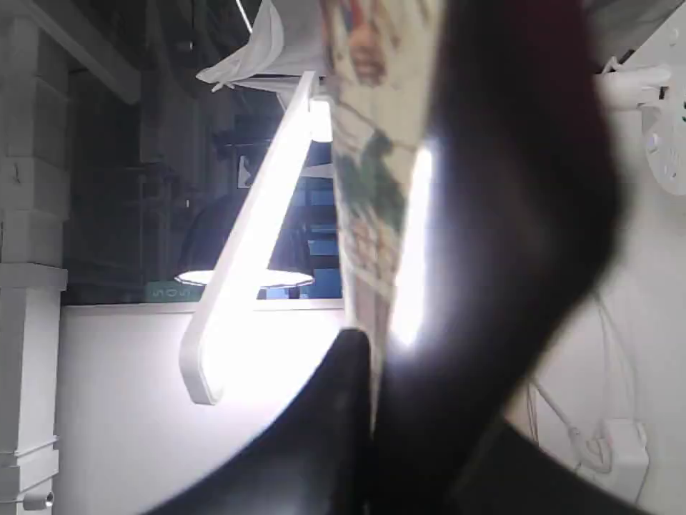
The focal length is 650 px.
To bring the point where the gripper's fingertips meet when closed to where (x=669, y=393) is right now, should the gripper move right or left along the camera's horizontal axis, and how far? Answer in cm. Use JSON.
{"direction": "right", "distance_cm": 29.4}

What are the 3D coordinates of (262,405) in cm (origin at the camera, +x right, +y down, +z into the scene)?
(-45.4, 83.9, 381.7)

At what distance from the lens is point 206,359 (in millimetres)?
293

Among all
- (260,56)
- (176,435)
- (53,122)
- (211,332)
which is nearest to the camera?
(211,332)

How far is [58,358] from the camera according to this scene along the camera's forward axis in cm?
409.0

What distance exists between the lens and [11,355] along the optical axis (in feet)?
12.477

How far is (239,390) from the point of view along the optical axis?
3.861 meters

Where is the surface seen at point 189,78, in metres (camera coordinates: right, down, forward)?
(-1.249, -1.465, 5.367)

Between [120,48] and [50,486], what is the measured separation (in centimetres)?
312.9

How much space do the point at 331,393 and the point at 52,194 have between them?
4597 millimetres

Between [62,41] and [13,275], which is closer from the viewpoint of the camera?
[13,275]

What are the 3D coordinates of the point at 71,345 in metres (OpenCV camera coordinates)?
(-1.632, 0.523, 4.120)

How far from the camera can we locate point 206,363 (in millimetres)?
293

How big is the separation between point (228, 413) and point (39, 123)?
7.091ft

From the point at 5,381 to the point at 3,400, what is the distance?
0.336 feet

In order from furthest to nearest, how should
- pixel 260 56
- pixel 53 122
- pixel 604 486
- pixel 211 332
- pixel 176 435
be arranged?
pixel 53 122 → pixel 176 435 → pixel 260 56 → pixel 604 486 → pixel 211 332

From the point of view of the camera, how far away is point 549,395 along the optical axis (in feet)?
3.298

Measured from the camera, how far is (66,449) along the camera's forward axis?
3.916 m

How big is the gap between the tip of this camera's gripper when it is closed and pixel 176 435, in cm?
395.2

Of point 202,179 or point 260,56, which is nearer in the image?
point 260,56

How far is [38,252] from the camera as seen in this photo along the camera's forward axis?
4.045 m

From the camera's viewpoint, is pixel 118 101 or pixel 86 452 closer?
pixel 86 452

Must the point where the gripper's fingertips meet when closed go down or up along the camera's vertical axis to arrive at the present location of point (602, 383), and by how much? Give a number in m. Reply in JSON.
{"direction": "down", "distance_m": 0.127}

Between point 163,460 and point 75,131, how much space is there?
2323 mm

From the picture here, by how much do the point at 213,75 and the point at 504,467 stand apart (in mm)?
2840

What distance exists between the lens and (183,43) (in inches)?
213.81

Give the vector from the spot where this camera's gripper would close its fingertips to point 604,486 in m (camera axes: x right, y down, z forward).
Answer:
(0.263, 0.213, 0.555)
